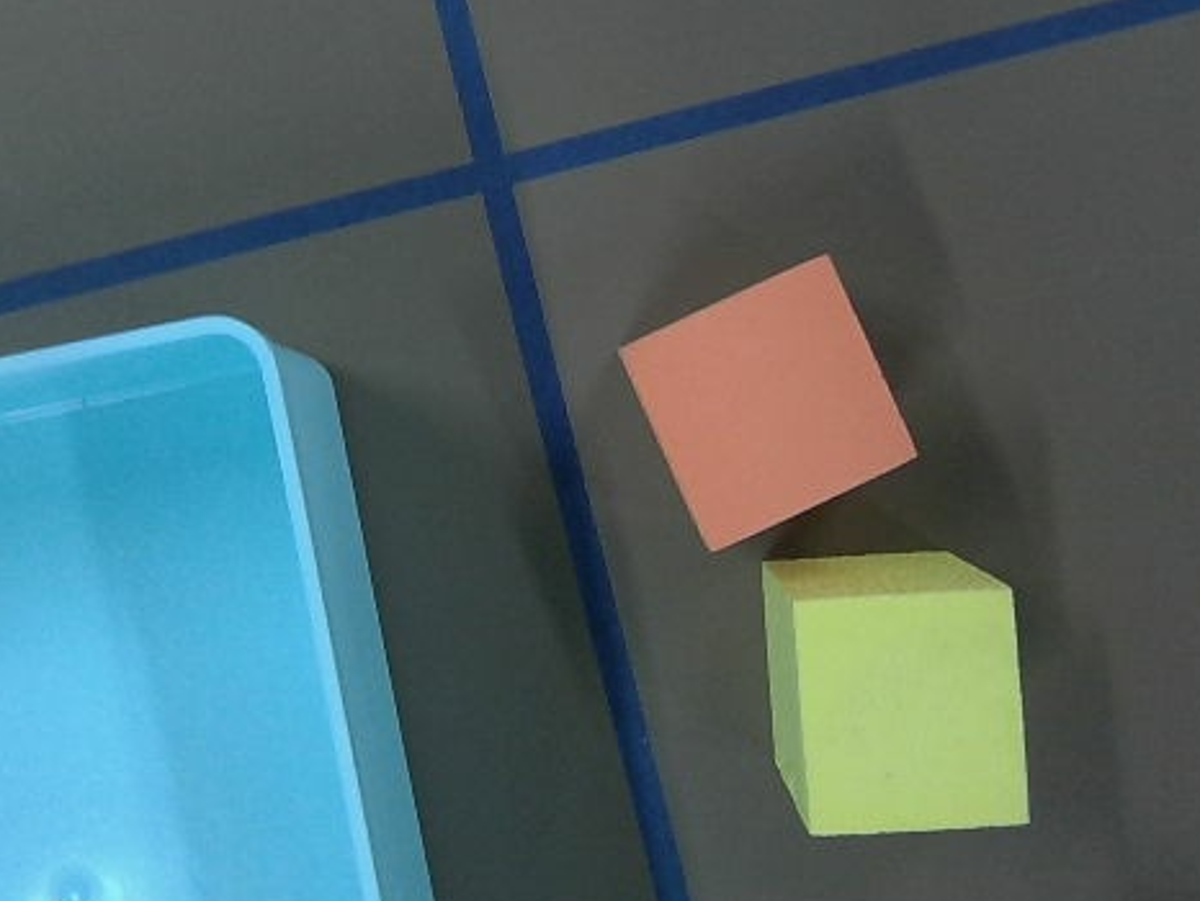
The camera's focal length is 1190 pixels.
Determine whether the block at <763, 390> is narrower than 0.1 meters. Answer in JSON.

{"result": true}

camera to the block at <763, 390> distance pls
Use meters. Answer in JSON.

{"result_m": 0.328}

